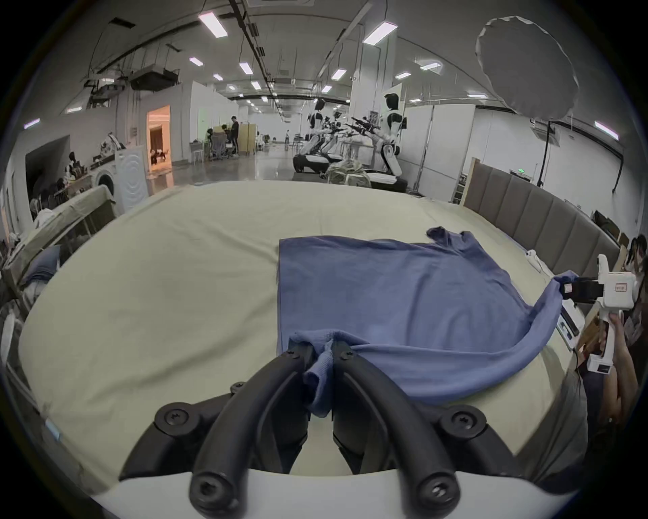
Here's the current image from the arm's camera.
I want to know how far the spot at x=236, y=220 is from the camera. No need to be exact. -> 520 mm
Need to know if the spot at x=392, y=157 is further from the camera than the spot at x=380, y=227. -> yes
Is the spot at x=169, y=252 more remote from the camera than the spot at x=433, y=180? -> no
